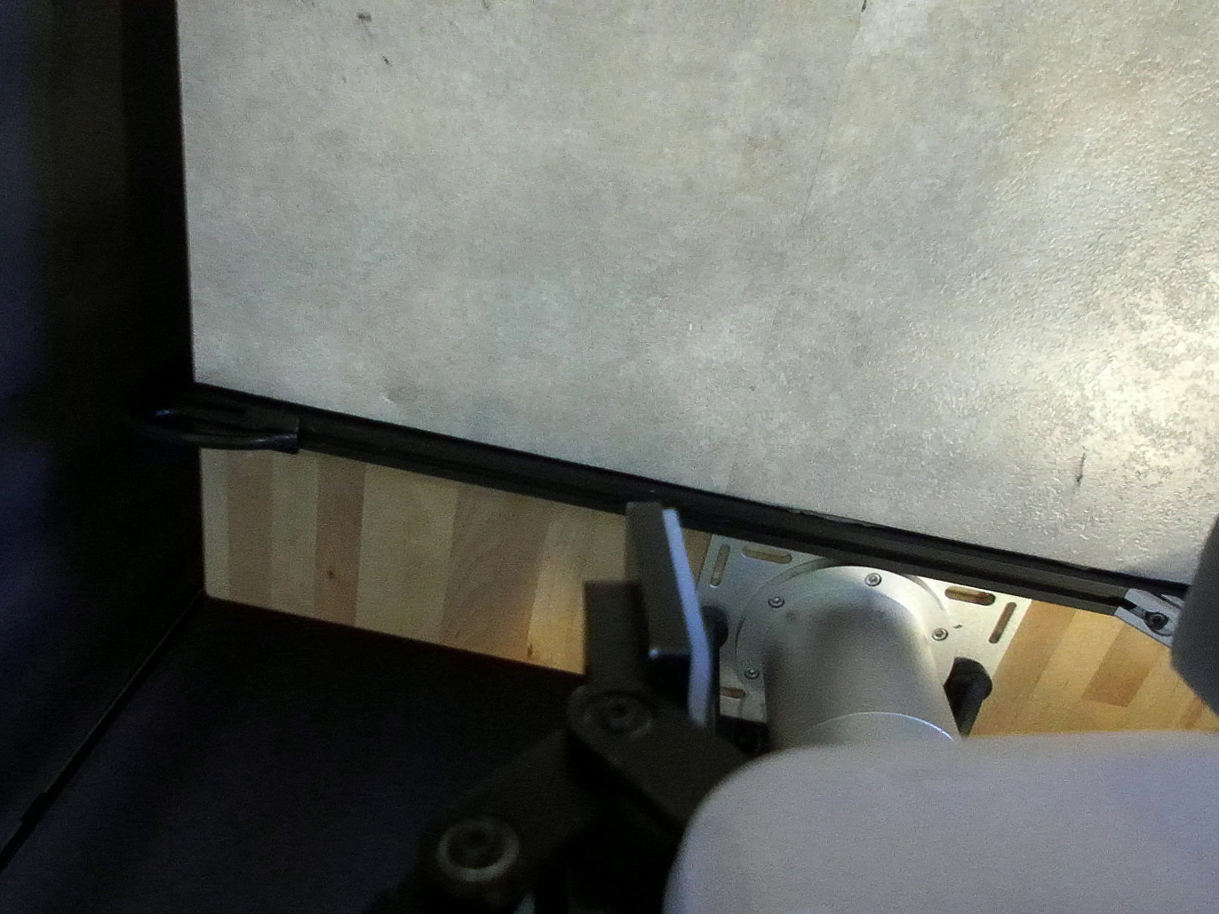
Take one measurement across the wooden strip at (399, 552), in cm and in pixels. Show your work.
Real size ≈ 5.6 cm
Opposite edges: (361, 547), (449, 560)
Apparent size = √((449 − 361)² + (560 − 547)²) = 89 px
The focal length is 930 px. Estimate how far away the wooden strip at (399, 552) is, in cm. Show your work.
Depth = focal length × real size ÷ apparent size = 930 × 5.6 ÷ 89 = 58.5 cm
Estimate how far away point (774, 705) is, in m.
0.496
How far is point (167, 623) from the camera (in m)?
0.944
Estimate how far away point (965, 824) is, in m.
0.073
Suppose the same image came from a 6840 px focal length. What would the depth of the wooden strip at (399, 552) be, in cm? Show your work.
Depth = focal length × real size ÷ apparent size = 6840 × 5.6 ÷ 89 = 430.4 cm
